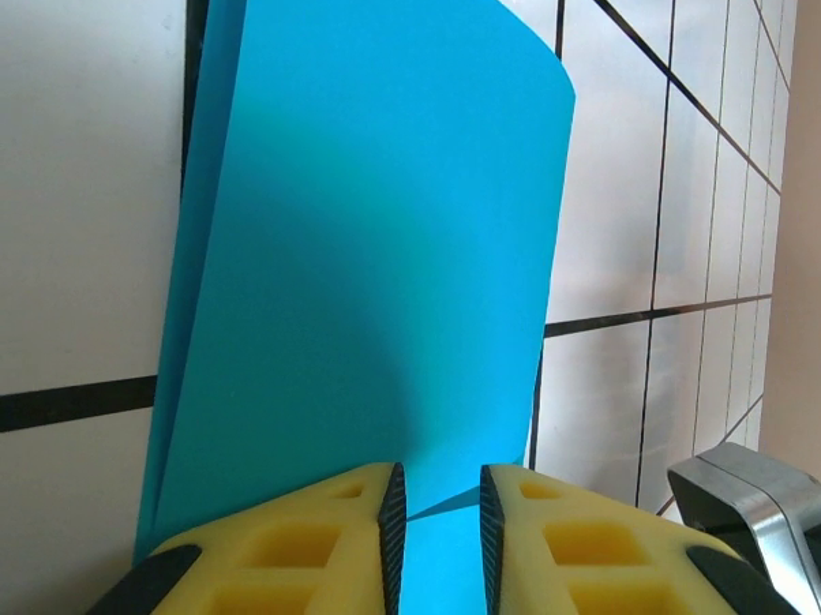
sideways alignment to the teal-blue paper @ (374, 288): 1.2 cm left
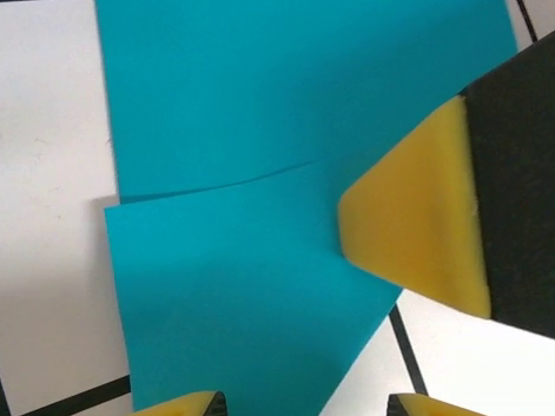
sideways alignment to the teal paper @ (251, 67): 1.6 cm left
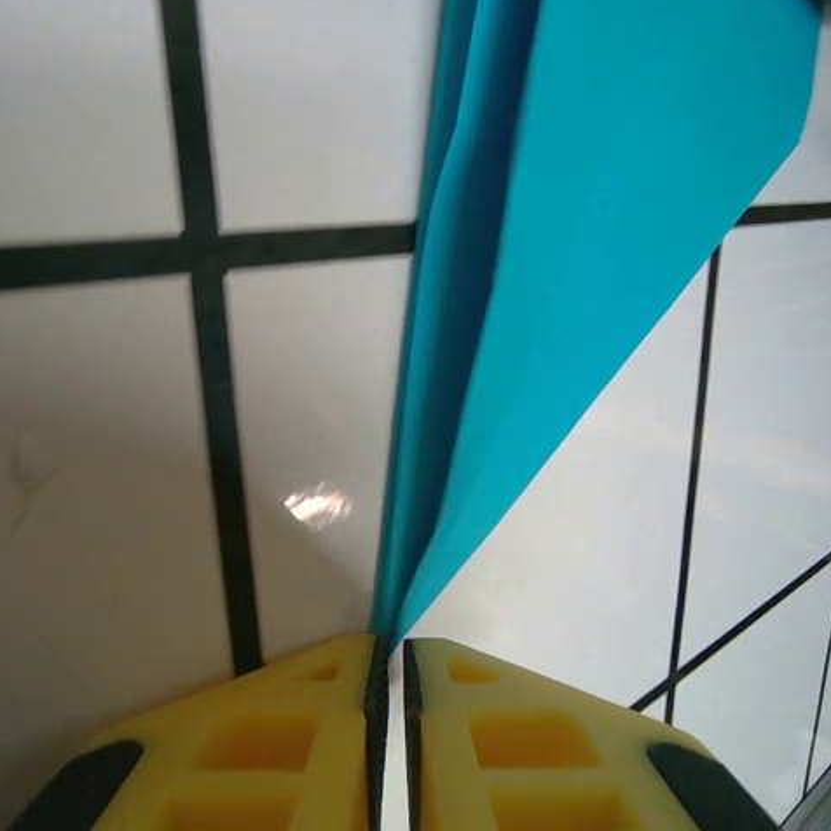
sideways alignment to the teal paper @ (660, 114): 4.2 cm right
